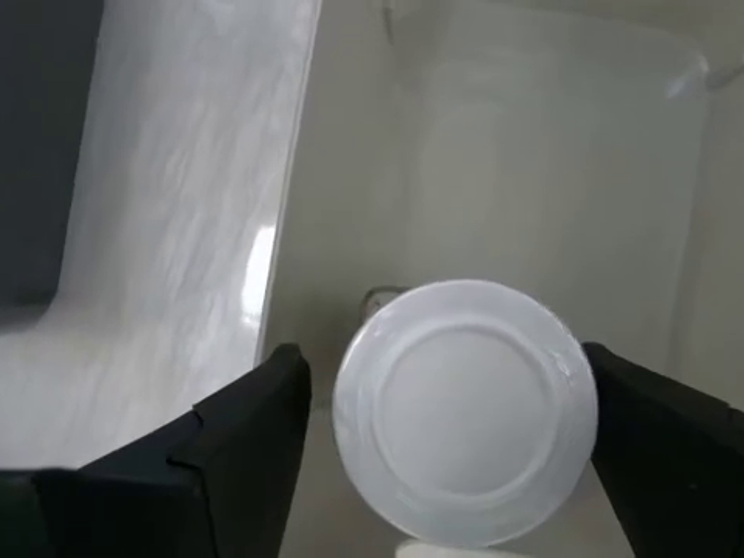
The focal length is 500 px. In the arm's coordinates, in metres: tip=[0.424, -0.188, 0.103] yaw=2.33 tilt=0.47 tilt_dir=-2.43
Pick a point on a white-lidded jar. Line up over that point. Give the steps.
White-lidded jar: pixel (465, 406)
Spot straight below the gripper: (439, 373)
Offset right in the image ≈ 0.000 m
Offset up in the image ≈ -0.004 m
Image right, in the arm's axes = (cos(yaw), sin(yaw)) = (cos(2.33), sin(2.33)) = (-0.688, 0.725)
Image up, in the arm's axes = (-sin(yaw), cos(yaw)) = (-0.725, -0.688)
Move = offset right · image right + offset up · image up = 0.000 · (-0.688, 0.725) + (-0.004) · (-0.725, -0.688) = (0.003, 0.003) m
Goal = tip + move = (0.424, -0.188) + (0.003, 0.003) = (0.427, -0.185) m
Length of the move = √(0.003² + 0.003²) = 0.004 m
Lined up already (within 0.02 m)? 0.004 < 0.02, so yes
